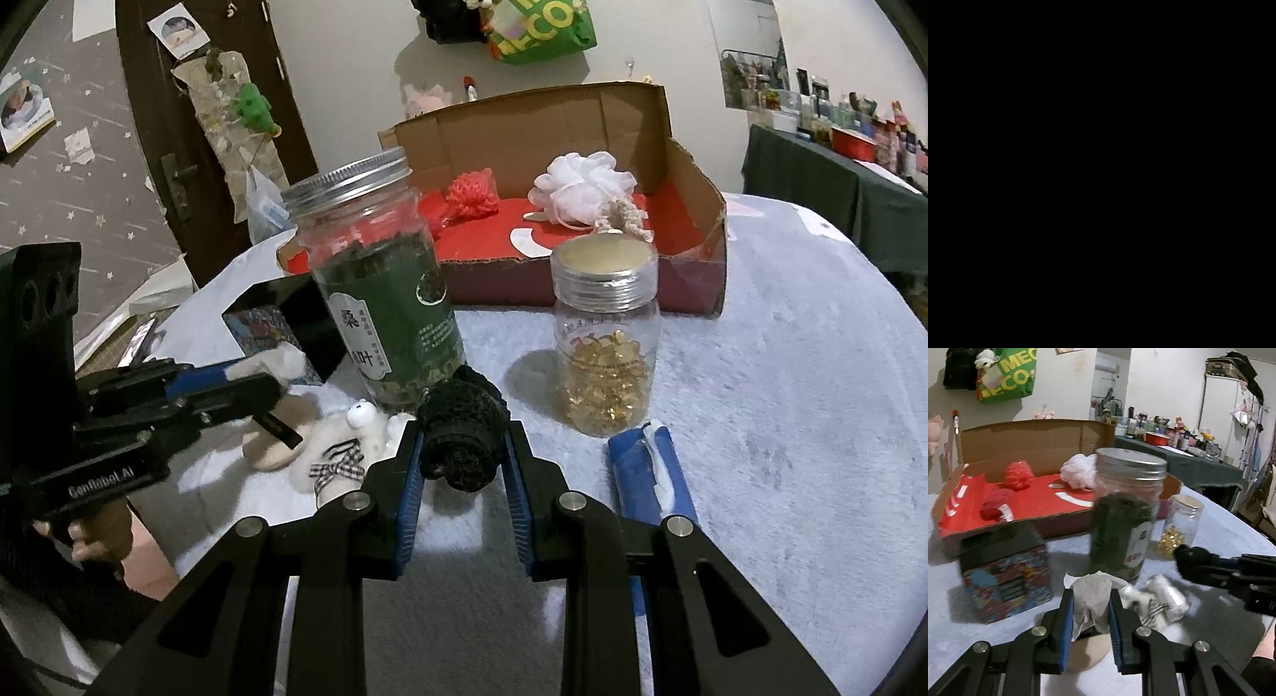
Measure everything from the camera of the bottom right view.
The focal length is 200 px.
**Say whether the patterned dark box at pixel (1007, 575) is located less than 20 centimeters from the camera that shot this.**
Yes.

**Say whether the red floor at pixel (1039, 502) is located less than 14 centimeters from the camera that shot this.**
No.

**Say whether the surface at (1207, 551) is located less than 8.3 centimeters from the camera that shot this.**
No.

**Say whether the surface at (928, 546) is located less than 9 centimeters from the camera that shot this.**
No.

